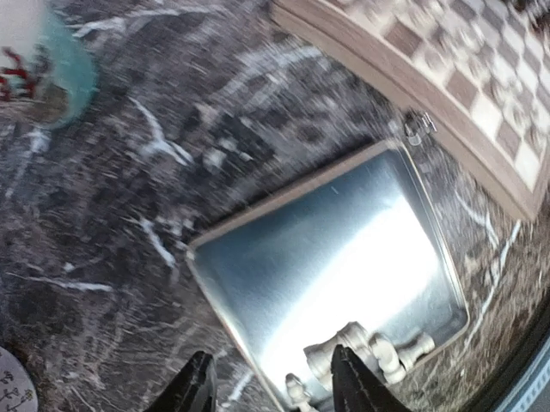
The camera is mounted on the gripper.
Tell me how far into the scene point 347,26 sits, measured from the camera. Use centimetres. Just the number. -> 18.3
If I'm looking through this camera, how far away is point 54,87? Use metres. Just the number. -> 0.149
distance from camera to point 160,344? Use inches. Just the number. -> 7.7
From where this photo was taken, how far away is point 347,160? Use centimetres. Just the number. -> 19.4
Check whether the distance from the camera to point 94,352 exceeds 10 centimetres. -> Yes
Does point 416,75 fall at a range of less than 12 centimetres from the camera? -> No
